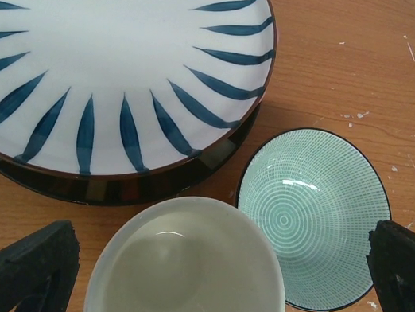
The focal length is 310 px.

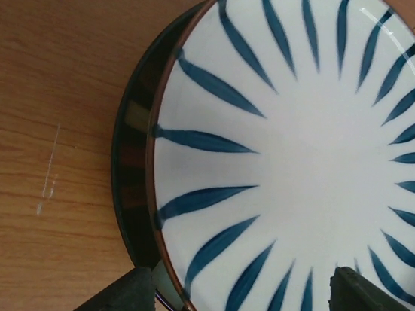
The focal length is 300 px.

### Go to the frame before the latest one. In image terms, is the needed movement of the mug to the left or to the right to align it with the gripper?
Right

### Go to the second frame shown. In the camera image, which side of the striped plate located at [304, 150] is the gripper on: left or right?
Left

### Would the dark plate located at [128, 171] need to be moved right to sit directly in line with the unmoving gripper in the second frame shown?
Yes

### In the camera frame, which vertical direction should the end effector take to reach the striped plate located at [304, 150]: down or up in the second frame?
Up

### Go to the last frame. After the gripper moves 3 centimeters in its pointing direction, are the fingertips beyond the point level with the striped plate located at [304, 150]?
No

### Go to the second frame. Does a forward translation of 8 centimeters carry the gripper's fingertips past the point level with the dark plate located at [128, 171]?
Yes

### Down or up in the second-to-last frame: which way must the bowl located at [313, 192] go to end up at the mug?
Down

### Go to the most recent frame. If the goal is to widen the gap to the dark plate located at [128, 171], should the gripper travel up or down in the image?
Down

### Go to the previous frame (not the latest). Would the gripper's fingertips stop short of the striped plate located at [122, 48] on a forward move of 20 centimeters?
No

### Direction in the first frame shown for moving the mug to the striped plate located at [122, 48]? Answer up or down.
Up

